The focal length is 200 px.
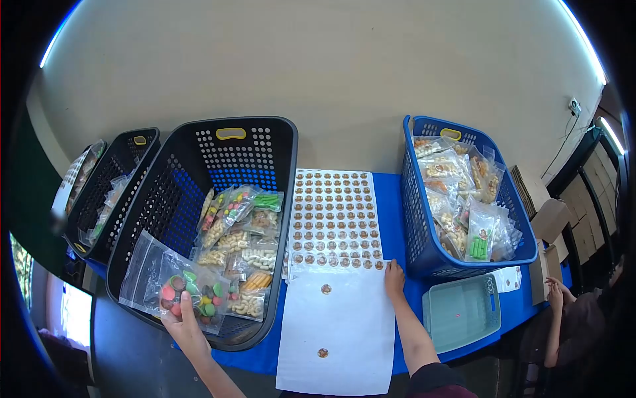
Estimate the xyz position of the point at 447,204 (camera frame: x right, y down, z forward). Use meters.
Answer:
(0.373, 0.007, 0.518)

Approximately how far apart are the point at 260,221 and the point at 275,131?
301 mm

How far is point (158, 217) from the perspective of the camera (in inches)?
18.37

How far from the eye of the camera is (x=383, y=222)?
74.3 cm

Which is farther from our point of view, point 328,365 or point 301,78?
point 301,78

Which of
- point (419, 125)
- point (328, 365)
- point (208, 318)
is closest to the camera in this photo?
point (208, 318)

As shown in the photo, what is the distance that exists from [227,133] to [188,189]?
260 millimetres

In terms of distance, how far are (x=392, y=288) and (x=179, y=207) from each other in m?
0.73

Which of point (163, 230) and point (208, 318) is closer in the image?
point (208, 318)

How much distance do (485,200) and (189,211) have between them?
112.4 cm

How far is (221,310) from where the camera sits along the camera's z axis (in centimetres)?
25.7

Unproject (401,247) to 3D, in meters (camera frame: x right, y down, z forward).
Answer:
(0.288, 0.162, 0.681)

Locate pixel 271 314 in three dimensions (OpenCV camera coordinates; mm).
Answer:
(-75, 169, 265)

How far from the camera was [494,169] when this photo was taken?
0.57 m

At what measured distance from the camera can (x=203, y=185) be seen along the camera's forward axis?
683mm

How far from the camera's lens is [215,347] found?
0.22m

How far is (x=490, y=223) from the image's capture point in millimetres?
429

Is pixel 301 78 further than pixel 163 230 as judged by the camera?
Yes

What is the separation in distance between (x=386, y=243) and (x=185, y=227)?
2.378 ft

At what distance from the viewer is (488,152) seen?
0.61 metres

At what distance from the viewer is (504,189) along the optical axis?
52.8 cm

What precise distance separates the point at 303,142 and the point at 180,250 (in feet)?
2.14

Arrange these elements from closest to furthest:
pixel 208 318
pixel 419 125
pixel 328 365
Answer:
1. pixel 208 318
2. pixel 328 365
3. pixel 419 125
